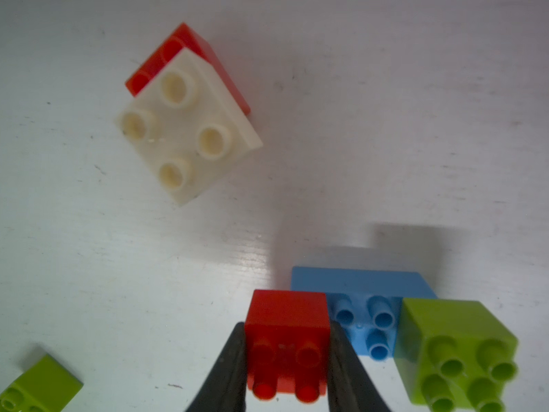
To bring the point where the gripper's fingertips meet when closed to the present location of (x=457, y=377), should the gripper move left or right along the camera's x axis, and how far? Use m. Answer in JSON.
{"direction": "right", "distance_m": 0.058}

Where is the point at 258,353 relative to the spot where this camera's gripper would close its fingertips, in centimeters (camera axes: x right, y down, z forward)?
(-1.2, 0.0, -1.2)

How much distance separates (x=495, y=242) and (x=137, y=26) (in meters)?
0.181

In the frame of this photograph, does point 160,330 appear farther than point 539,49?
Yes

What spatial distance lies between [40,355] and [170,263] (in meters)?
0.124

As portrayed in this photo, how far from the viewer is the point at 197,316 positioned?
13.9 cm

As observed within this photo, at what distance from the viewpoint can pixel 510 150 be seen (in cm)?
8.8

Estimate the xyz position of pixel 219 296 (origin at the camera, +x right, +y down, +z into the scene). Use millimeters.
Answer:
(-31, 47, 133)

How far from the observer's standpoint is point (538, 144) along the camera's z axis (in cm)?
8.6

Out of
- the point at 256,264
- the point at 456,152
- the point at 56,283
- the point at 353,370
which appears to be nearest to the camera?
the point at 353,370

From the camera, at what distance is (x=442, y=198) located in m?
0.098

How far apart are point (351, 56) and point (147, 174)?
0.347ft

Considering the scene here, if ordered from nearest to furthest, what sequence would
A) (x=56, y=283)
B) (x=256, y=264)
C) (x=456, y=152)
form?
1. (x=456, y=152)
2. (x=256, y=264)
3. (x=56, y=283)

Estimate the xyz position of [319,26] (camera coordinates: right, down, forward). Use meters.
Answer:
(0.018, -0.067, 0.089)

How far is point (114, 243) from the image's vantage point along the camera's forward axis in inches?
5.17

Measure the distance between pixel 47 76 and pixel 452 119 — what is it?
180mm

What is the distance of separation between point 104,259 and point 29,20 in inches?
4.28

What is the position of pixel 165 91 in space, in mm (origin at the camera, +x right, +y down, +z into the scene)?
(-31, -31, 67)

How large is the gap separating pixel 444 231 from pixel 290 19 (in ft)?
0.357

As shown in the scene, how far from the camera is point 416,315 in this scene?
0.086 meters

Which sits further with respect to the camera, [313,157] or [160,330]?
[160,330]

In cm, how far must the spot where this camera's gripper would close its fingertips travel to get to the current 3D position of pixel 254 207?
5.4

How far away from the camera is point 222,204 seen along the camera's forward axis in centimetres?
11.7

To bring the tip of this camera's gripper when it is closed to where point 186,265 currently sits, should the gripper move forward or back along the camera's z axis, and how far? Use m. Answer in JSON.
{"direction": "forward", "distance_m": 0.034}

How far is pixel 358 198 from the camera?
10.5 cm

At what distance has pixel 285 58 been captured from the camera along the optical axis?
3.71 inches
